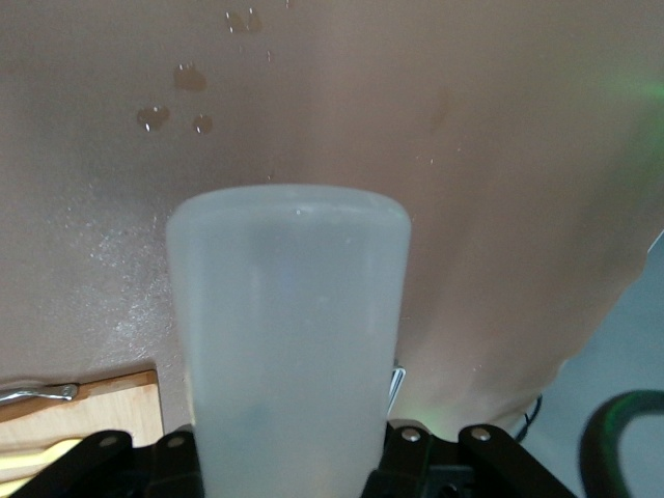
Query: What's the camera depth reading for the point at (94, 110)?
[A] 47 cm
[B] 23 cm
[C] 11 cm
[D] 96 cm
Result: B
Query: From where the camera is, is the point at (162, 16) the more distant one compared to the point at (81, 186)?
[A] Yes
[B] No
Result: B
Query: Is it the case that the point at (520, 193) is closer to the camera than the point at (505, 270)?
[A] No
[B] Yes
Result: B
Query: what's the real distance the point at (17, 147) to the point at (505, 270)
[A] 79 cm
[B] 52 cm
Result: B
